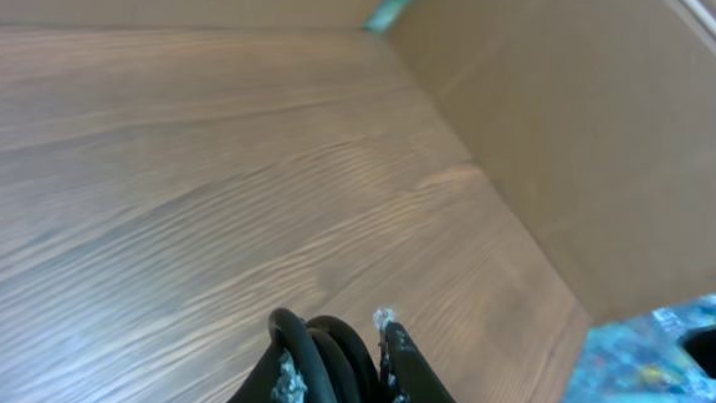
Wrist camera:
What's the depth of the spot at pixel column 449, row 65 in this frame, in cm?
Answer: 88.4 cm
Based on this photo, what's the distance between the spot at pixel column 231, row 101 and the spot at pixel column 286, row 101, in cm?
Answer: 9.7 cm
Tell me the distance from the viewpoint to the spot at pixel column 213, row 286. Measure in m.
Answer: 0.433 m
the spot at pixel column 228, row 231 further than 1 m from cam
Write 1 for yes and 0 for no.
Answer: 0
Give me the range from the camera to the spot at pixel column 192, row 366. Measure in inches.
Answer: 15.1 in
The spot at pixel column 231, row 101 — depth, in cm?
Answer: 58.3 cm
